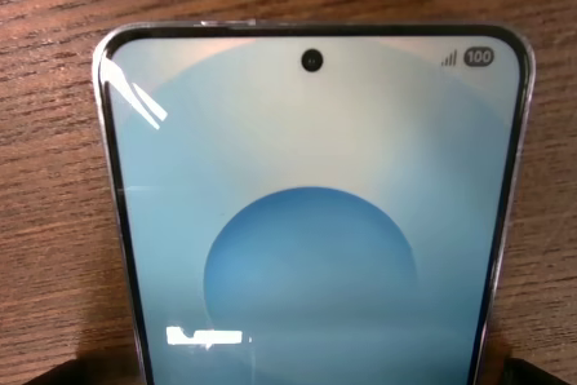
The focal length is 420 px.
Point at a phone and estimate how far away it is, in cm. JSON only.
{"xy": [313, 141], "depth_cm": 7.6}
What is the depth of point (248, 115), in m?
0.074
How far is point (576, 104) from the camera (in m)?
0.077
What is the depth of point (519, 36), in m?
0.072
